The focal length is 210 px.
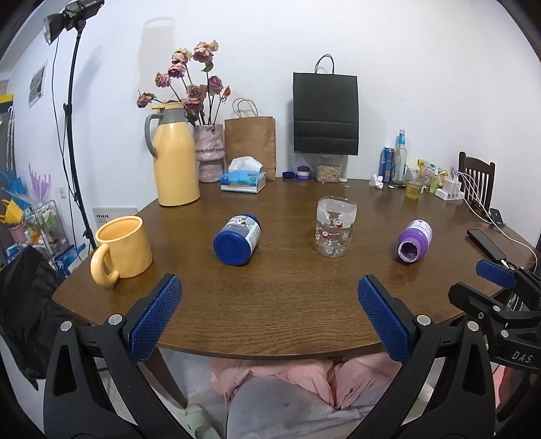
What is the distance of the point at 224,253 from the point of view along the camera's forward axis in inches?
12.64

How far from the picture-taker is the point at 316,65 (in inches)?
27.61

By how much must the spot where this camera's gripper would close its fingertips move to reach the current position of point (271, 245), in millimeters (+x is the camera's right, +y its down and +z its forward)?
(6, 23, 260)

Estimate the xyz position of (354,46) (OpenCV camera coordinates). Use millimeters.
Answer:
(388, -759, 642)

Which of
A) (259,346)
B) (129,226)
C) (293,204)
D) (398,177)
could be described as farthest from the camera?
(398,177)

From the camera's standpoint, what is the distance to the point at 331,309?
0.242 meters

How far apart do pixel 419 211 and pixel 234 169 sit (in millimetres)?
646

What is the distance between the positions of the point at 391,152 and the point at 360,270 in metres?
0.739

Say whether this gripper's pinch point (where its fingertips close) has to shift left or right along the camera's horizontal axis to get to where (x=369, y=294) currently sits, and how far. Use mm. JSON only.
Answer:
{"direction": "right", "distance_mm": 52}

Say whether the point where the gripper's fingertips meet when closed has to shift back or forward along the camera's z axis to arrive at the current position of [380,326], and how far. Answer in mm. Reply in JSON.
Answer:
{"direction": "back", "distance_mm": 54}

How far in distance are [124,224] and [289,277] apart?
1.017 feet

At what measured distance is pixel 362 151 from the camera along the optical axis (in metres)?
0.855

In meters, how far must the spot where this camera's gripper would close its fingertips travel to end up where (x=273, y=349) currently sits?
0.127

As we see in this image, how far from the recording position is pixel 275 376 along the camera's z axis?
283 millimetres

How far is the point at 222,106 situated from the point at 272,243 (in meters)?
0.683

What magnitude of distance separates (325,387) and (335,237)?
0.267 metres

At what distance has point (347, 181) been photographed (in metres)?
0.858

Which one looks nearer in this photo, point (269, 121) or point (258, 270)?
point (258, 270)

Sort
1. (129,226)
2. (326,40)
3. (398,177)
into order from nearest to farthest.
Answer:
1. (129,226)
2. (326,40)
3. (398,177)

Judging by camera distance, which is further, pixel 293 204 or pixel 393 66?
pixel 393 66

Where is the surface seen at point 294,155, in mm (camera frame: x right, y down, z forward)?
(112, -258, 878)

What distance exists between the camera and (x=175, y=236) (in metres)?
0.416

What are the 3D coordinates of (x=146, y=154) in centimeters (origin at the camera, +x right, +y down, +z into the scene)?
(-60.5, -30.1, 87.2)

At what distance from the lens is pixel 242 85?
29.65 inches

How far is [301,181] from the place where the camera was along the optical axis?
32.69 inches

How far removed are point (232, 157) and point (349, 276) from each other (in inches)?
26.96
